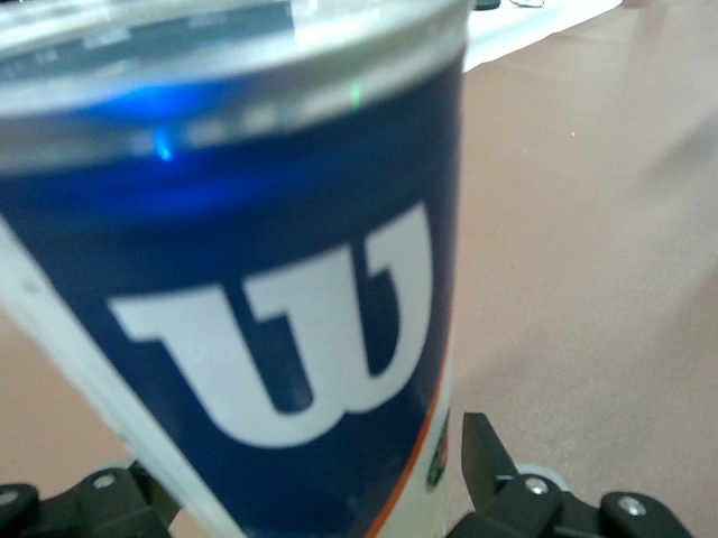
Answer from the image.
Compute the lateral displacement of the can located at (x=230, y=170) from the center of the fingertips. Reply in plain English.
The lateral move that lines the hand up with the can located at (x=230, y=170) is 31 millimeters left.
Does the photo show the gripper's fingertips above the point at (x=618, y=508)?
Yes.
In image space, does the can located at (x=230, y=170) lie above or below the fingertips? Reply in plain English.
The can located at (x=230, y=170) appears above the fingertips in the frame.
